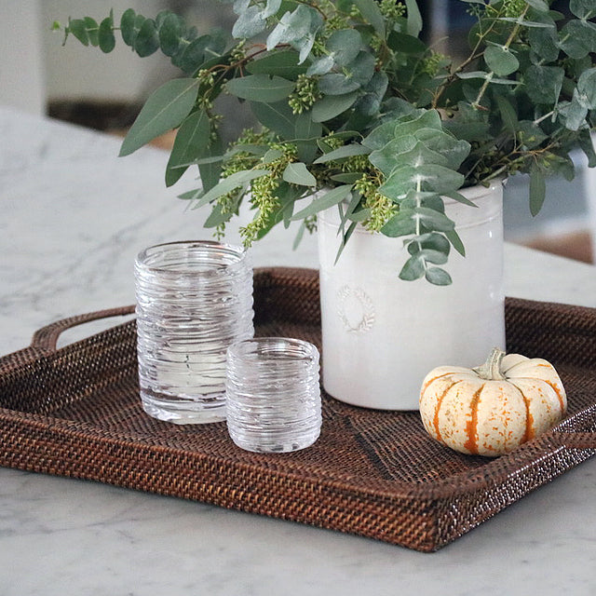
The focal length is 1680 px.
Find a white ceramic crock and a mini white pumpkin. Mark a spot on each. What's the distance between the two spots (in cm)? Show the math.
White ceramic crock: at (408, 311), depth ≈ 127.9 cm
Mini white pumpkin: at (492, 402), depth ≈ 119.1 cm
Gap in the image plane ≈ 8.6 cm
Depth gap = 127.9 − 119.1 = 8.8 cm
Distance = √(gap in the image plane² + depth gap²) = √(8.6² + 8.8²) = 12.3 cm
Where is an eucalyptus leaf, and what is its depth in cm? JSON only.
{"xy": [161, 113], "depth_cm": 125.0}
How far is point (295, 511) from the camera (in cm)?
112.6
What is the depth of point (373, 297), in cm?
128.1
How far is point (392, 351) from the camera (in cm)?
129.0
